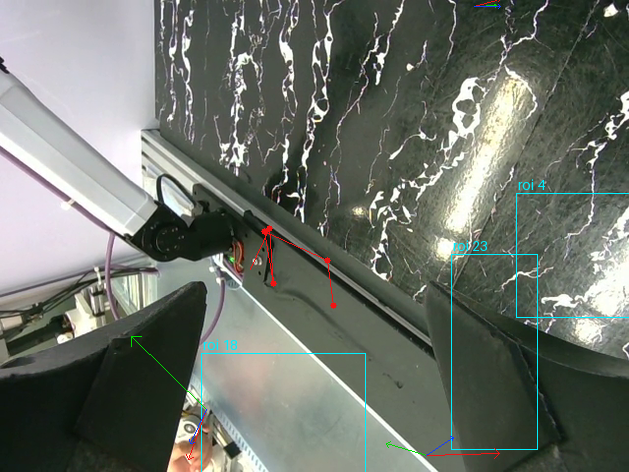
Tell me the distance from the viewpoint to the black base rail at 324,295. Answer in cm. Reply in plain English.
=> It's roughly 46.5 centimetres from the lens.
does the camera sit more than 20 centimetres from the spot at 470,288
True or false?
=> True
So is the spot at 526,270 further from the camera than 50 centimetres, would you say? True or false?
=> False
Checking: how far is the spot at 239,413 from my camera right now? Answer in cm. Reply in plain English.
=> It's 72.2 centimetres away.
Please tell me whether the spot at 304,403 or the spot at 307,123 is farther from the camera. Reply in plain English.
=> The spot at 304,403, by depth.
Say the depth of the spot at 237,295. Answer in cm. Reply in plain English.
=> Depth: 61.8 centimetres.
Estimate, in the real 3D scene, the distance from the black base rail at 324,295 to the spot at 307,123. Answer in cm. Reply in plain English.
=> My estimate is 20.0 centimetres.
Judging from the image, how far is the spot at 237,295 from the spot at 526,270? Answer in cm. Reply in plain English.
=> ~44.0 centimetres
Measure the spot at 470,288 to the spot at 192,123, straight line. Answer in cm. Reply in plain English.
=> 47.2 centimetres
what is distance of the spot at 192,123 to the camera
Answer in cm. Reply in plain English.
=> 59.1 centimetres.
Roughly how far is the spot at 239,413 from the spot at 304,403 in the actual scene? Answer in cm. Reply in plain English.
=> Roughly 22.9 centimetres.
